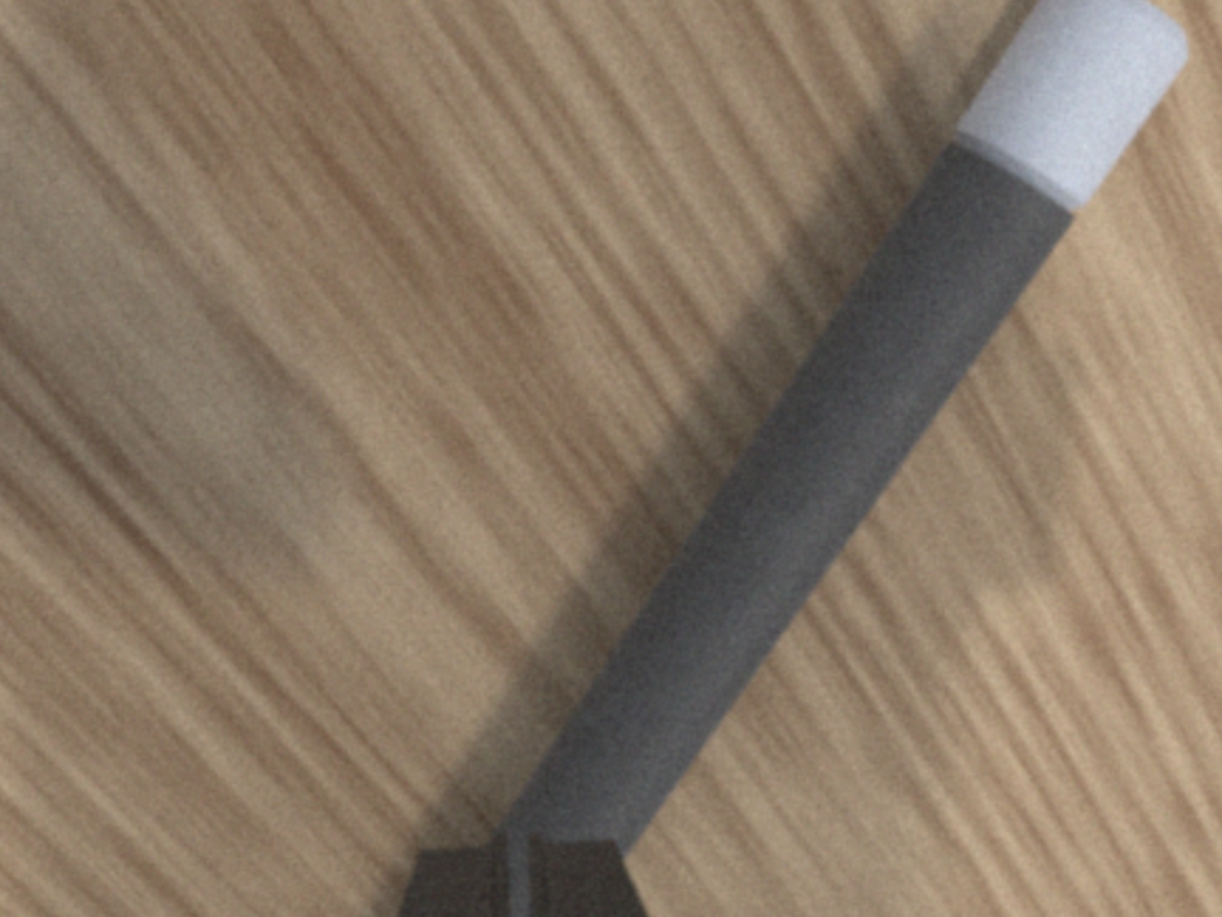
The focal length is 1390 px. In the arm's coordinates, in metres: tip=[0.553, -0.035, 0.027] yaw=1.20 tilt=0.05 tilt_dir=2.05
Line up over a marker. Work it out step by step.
Marker: at (841, 428)
Where the gripper would land: (496, 669)
Offset right in the image ≈ 0.028 m
Offset up in the image ≈ 0.025 m
Image right, in the arm's axes = (cos(yaw), sin(yaw)) = (cos(1.20), sin(1.20)) = (0.362, 0.932)
Image up, in the arm's axes = (-sin(yaw), cos(yaw)) = (-0.932, 0.362)
Move = offset right · image right + offset up · image up = 0.028 · (0.362, 0.932) + 0.025 · (-0.932, 0.362) = (-0.013, 0.035) m
Target = tip + move = (0.553, -0.035) + (-0.013, 0.035) = (0.540, 0.000) m
Length of the move = √((-0.013)² + 0.035²) = 0.037 m
Lined up before the move (within 0.02 m)? 0.037 ≥ 0.02, so no
